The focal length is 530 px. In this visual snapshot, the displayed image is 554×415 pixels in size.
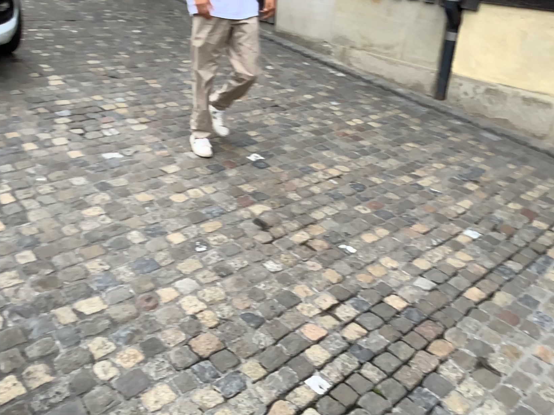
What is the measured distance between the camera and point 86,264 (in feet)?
7.17

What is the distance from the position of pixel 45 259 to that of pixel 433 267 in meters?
1.71

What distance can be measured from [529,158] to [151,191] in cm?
273

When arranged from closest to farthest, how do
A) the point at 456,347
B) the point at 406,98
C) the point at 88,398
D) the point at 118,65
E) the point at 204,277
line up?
the point at 88,398, the point at 456,347, the point at 204,277, the point at 118,65, the point at 406,98

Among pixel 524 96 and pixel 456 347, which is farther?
pixel 524 96

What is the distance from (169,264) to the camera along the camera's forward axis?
2265 mm

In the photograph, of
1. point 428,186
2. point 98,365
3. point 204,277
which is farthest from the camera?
point 428,186

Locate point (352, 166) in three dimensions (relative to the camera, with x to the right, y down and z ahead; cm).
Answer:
(48, -26, 342)

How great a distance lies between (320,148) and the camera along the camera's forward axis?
3.61m

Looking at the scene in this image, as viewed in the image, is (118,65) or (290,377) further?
(118,65)

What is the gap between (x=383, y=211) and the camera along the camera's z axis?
9.59 feet

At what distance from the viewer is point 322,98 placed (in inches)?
181

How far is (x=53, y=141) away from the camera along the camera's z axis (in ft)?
10.3

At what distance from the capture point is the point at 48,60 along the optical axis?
4.52 metres

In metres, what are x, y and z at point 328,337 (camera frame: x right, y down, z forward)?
(0.19, 0.49, 2.00)

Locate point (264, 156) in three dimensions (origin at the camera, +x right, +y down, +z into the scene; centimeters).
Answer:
(-8, -32, 337)

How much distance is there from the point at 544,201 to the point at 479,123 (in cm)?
140

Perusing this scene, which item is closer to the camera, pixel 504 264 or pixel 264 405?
pixel 264 405

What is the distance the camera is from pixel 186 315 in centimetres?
201

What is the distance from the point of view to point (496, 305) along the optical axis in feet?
7.58

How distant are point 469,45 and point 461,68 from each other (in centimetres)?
19

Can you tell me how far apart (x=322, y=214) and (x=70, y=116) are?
6.12 feet

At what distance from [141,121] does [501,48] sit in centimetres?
282
